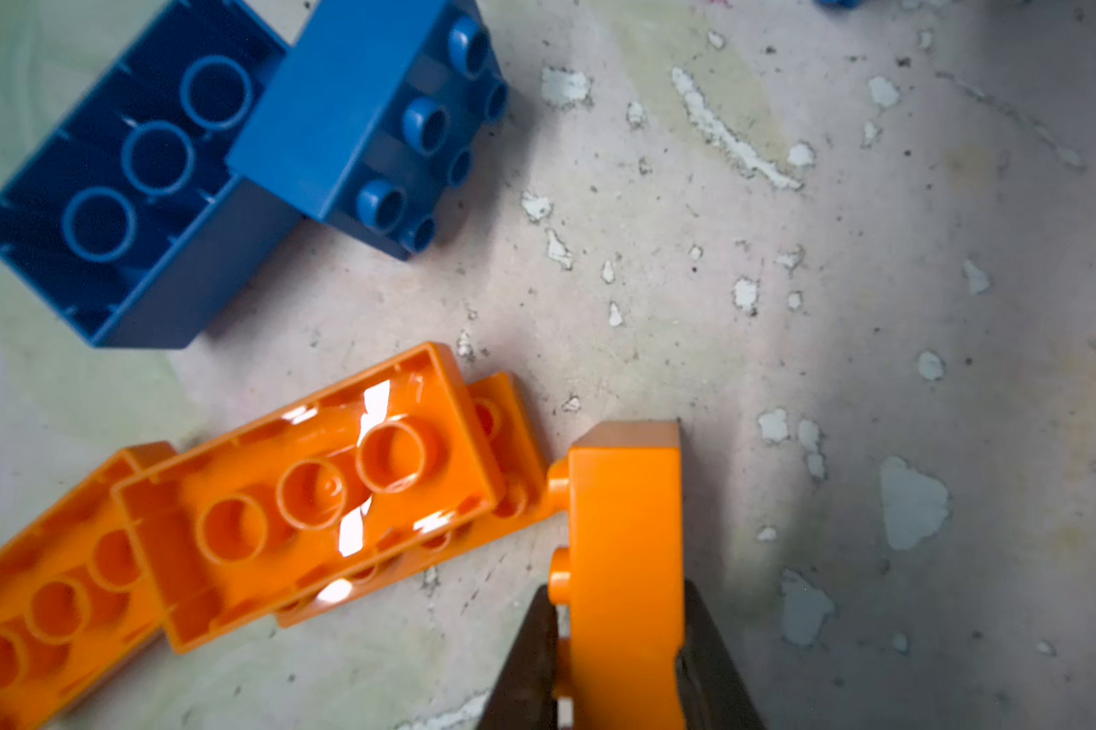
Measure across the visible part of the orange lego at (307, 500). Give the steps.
Actual size ≈ 6.5 cm
Edges: (146, 574), (479, 422)
Apparent size = √((479 − 146)² + (574 − 422)²) = 366 px
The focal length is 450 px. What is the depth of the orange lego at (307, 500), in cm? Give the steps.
Distance = focal length × actual size ÷ apparent size = 450 × 6.5 ÷ 366 = 8.0 cm
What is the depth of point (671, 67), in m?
0.109
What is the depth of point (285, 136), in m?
0.076
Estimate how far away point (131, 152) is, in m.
0.086
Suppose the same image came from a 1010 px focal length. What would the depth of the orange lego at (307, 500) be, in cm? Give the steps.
Distance = focal length × actual size ÷ apparent size = 1010 × 6.5 ÷ 366 = 17.9 cm
